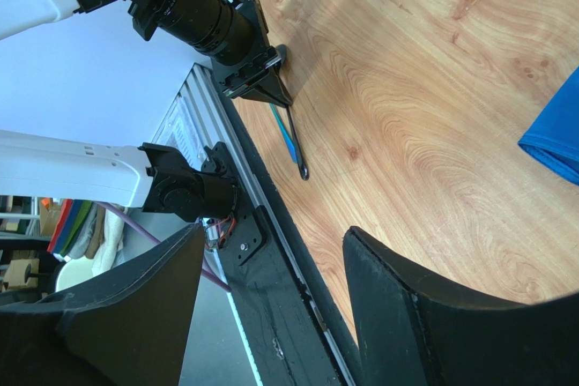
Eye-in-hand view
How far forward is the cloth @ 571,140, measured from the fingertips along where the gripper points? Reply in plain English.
About 87 mm along the axis.

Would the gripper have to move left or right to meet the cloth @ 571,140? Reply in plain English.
Right, as far as I can tell.

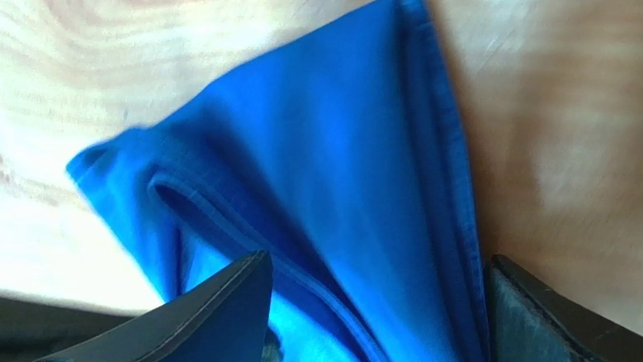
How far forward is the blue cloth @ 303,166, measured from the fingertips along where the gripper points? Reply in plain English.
About 28 mm along the axis.

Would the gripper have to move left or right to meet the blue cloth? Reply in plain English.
Left, as far as I can tell.

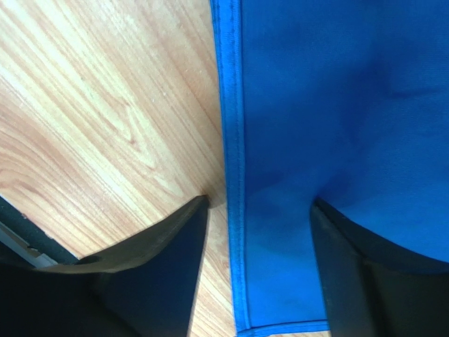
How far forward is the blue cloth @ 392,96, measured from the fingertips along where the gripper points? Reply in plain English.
About 19 mm along the axis.

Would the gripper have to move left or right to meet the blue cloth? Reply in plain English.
Right, as far as I can tell.

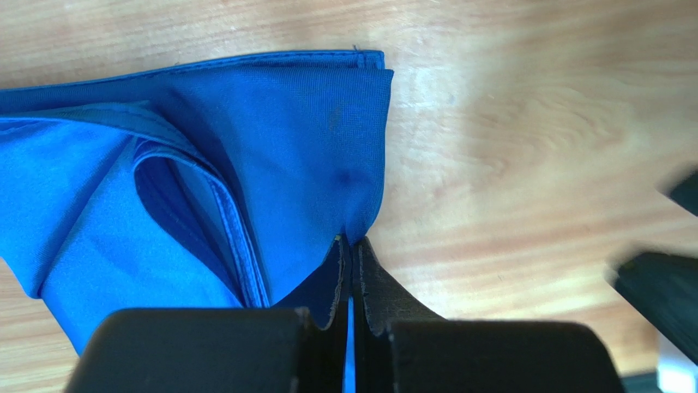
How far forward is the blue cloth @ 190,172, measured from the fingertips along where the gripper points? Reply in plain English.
About 13 mm along the axis.

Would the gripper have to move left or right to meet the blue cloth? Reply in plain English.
Left, as far as I can tell.

